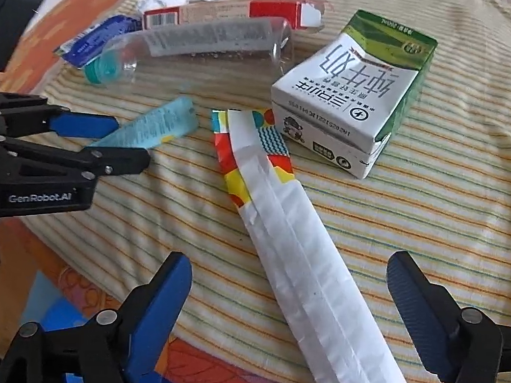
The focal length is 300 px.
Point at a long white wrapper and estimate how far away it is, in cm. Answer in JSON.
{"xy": [320, 290], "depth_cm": 13.3}
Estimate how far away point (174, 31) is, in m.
0.215
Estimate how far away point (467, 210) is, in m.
0.153
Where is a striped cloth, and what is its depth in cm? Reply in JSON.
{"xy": [468, 153], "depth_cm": 17.2}
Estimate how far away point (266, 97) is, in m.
0.208
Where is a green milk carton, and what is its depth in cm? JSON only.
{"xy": [360, 94], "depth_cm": 15.4}
